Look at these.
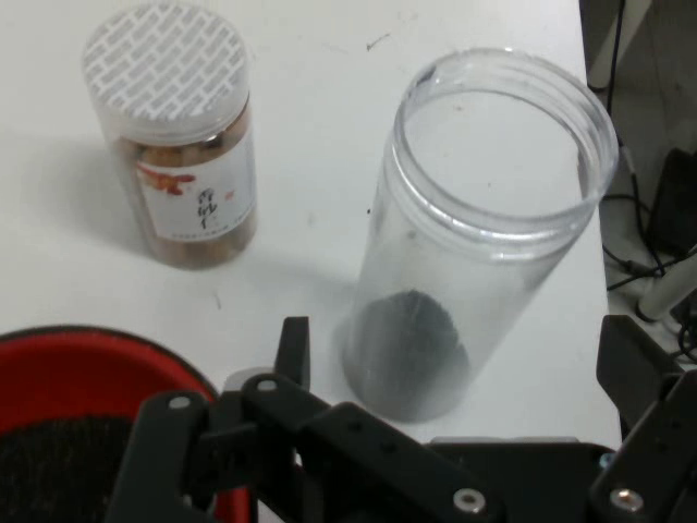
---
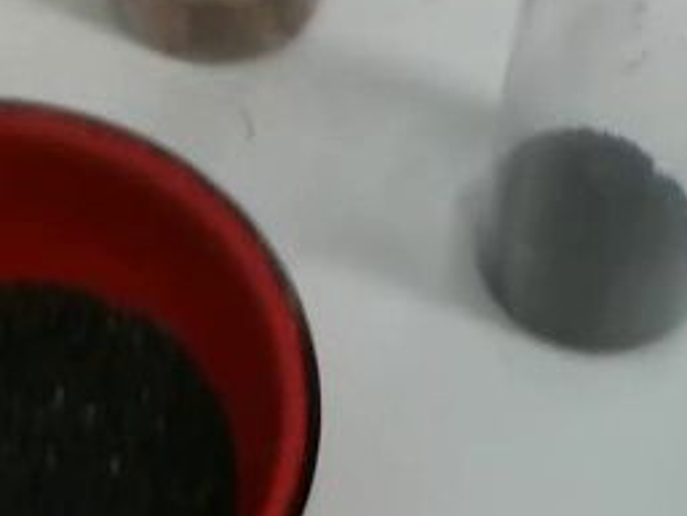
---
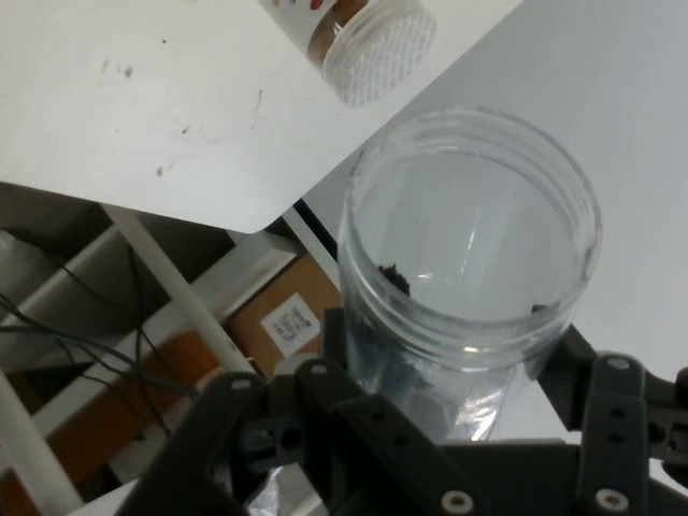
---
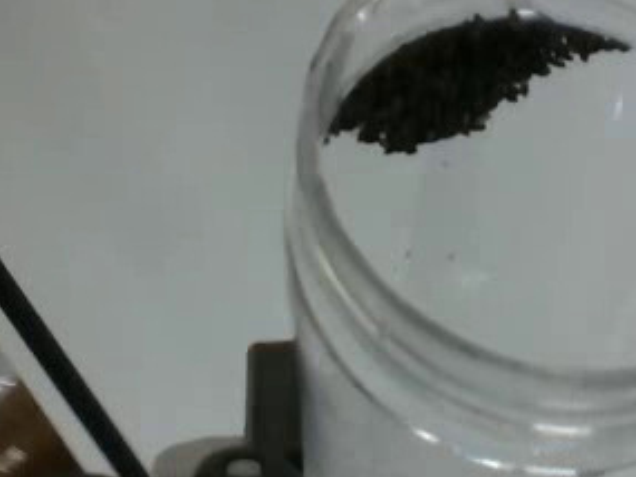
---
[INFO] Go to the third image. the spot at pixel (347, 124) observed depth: 70 cm
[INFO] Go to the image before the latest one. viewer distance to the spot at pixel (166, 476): 11 cm
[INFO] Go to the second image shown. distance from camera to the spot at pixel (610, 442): 41 cm
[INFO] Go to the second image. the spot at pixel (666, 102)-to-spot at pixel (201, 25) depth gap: 12 cm
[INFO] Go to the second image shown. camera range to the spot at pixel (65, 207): 40 cm
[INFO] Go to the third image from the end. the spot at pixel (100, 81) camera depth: 47 cm
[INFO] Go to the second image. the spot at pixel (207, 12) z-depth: 45 cm
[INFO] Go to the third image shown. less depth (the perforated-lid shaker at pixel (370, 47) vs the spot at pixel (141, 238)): The perforated-lid shaker at pixel (370, 47)
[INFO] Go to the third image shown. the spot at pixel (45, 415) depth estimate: 126 cm
